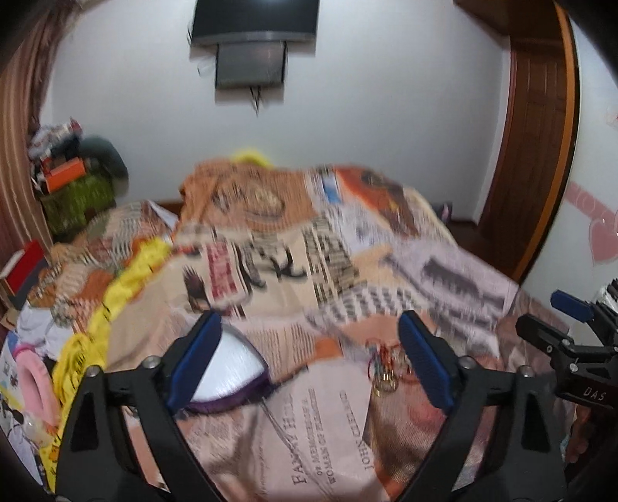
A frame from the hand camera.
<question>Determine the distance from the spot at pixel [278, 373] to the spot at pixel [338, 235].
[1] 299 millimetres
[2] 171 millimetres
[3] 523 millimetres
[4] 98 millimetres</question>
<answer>1</answer>
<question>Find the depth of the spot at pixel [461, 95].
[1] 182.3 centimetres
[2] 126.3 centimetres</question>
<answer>2</answer>
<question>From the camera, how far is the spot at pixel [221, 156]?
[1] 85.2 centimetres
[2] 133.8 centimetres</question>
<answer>2</answer>
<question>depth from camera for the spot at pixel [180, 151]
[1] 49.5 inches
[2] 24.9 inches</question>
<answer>1</answer>
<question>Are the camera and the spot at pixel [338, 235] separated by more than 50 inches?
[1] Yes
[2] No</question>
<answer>2</answer>
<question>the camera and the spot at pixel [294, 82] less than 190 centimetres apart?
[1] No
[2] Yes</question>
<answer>2</answer>
